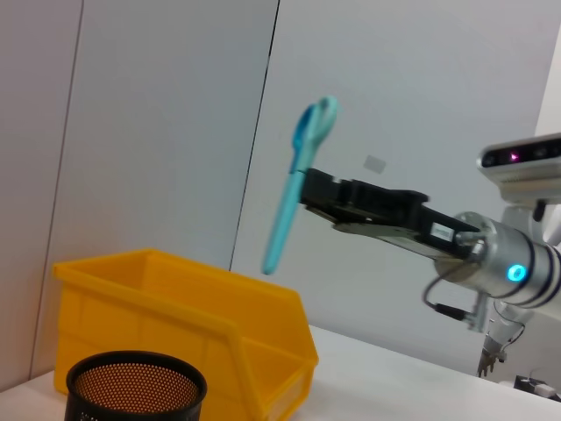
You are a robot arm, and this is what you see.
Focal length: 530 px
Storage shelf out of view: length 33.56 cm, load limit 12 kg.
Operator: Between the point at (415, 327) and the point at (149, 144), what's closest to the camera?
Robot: the point at (149, 144)
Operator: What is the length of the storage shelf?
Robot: 33.56 cm
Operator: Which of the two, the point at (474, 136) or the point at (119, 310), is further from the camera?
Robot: the point at (474, 136)
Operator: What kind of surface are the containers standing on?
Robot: A white tabletop
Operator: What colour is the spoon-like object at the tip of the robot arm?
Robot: Light blue
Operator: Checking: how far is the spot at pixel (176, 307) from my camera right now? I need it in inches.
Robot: 16.6 inches
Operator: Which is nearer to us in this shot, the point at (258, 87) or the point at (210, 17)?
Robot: the point at (210, 17)
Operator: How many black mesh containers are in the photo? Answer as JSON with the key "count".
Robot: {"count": 1}
